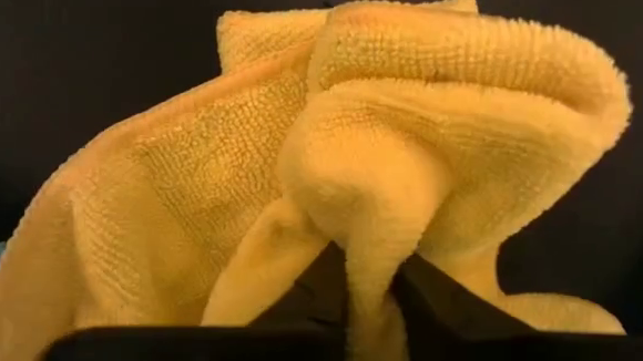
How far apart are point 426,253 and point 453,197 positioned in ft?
0.06

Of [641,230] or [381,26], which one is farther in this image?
[641,230]

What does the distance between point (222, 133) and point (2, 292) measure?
71 mm

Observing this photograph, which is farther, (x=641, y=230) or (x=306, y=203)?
(x=641, y=230)

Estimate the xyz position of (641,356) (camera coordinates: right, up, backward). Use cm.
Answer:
(3.2, -1.7, -3.4)

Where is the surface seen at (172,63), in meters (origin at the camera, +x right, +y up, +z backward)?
(-0.044, 0.035, -0.110)

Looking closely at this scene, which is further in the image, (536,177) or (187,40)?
(187,40)

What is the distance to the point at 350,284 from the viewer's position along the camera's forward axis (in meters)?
0.08

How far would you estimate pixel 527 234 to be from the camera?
127 millimetres

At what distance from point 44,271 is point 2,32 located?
69 millimetres

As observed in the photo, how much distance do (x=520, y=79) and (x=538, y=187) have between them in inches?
1.00

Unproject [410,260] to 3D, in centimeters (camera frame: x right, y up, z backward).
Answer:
(2.2, -2.0, -8.7)

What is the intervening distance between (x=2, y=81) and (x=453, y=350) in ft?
0.45

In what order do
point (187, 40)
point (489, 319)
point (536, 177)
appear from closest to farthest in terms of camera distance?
1. point (489, 319)
2. point (536, 177)
3. point (187, 40)

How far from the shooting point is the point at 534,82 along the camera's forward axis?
77 mm

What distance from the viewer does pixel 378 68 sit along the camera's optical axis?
8.2 cm

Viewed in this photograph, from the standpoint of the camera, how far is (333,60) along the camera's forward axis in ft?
0.28

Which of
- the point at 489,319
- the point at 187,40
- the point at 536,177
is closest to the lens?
the point at 489,319

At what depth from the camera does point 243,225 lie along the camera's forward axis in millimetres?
105

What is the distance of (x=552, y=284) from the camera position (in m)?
0.13

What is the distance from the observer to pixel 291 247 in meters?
0.10

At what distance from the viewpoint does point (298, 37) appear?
96mm

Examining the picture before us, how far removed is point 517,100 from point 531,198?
0.02 meters
